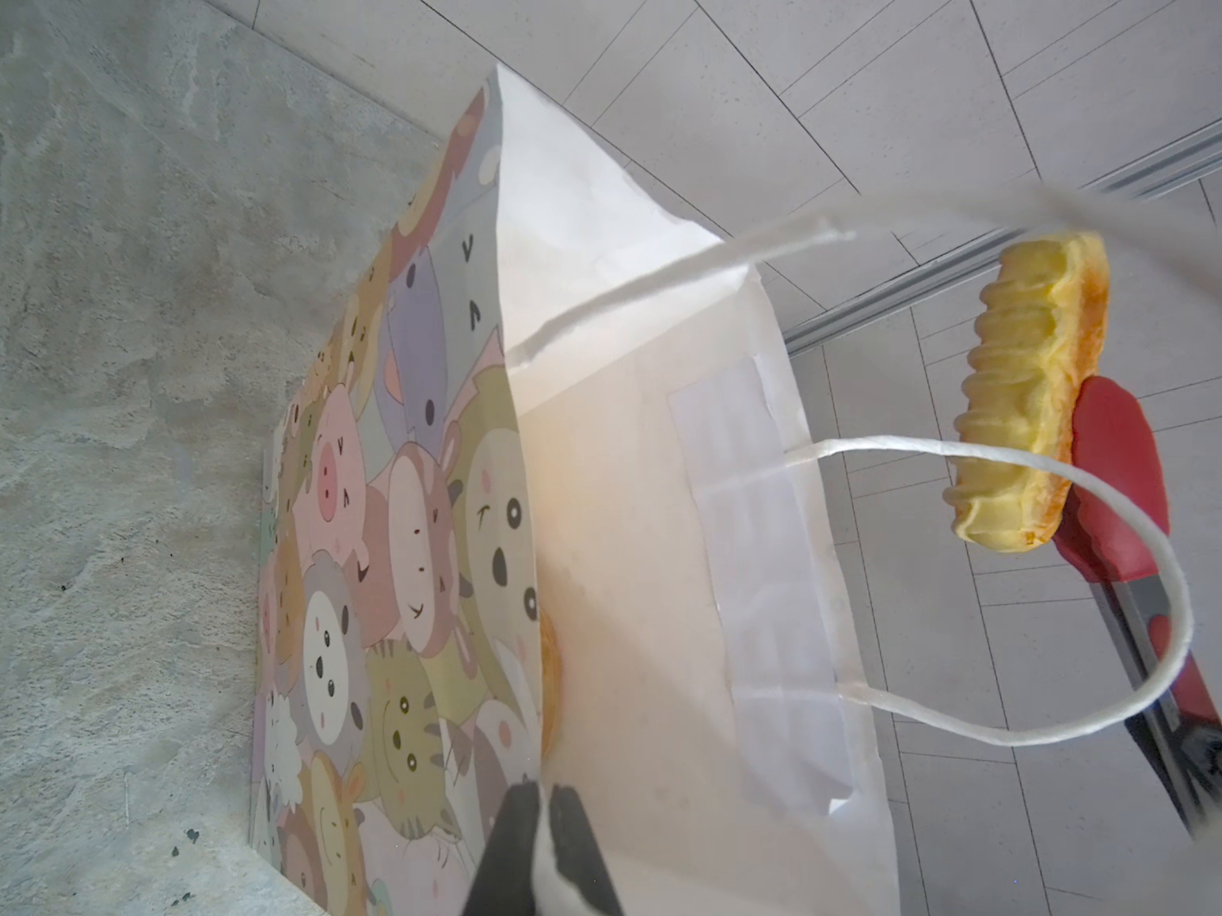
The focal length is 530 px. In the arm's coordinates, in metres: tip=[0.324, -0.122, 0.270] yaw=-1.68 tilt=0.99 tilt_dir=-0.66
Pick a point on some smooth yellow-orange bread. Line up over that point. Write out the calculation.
Smooth yellow-orange bread: pixel (1031, 427)
Going straight down, the gripper lands at: (448, 786)
Offset right in the picture ≈ 0.261 m
Offset up in the picture ≈ 0.128 m
Picture right, in the arm's axes = (cos(yaw), sin(yaw)) = (cos(-1.68), sin(-1.68)) = (-0.109, -0.994)
Picture up, in the arm's axes = (-sin(yaw), cos(yaw)) = (0.994, -0.109)
Move = offset right × picture right + offset up × picture up = 0.261 × (-0.109, -0.994) + 0.128 × (0.994, -0.109) = (0.099, -0.273) m
Goal = tip + move = (0.324, -0.122) + (0.099, -0.273) = (0.423, -0.395) m
Distance to move = √(0.099² + (-0.273)²) = 0.290 m
Lined up before moving (within 0.02 m)? 0.290 ≥ 0.02, so no
